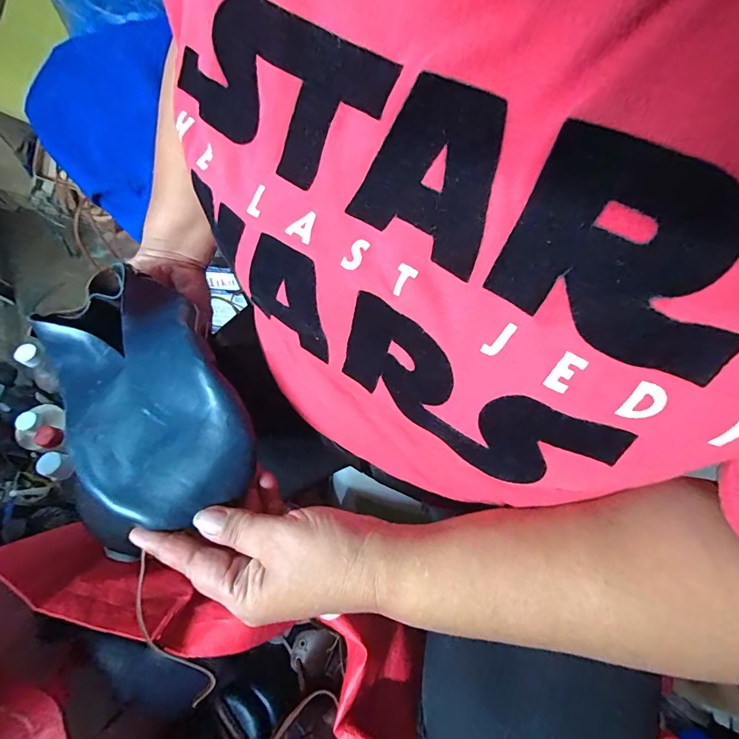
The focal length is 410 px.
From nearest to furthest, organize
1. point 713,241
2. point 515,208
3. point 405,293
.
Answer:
point 713,241
point 515,208
point 405,293

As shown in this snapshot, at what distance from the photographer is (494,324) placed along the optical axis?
0.135 m

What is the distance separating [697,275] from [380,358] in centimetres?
10.8

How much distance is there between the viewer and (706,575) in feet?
0.575

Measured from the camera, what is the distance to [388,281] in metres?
0.154

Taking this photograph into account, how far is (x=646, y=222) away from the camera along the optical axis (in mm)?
105

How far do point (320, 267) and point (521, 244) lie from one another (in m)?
0.078

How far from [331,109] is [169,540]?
232mm

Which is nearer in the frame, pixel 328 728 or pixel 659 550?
pixel 659 550

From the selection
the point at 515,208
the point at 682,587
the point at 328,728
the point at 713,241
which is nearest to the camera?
the point at 713,241

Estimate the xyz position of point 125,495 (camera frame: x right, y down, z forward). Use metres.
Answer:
(-0.140, 0.072, 0.233)

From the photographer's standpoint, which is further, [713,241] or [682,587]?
[682,587]

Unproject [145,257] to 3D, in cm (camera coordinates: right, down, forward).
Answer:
(-21.5, -10.7, 38.9)

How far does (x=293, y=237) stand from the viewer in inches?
6.56

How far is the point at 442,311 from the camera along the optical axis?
0.143 m

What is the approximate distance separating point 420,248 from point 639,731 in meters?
0.331

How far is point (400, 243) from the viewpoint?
150 millimetres

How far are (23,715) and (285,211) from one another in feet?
1.529

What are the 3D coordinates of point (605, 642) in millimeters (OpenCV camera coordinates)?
(106, 122, 182)

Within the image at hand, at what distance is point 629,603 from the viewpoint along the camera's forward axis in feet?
0.592

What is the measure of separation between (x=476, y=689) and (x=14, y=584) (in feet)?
1.218

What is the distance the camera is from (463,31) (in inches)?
4.45

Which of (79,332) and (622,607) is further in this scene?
(79,332)
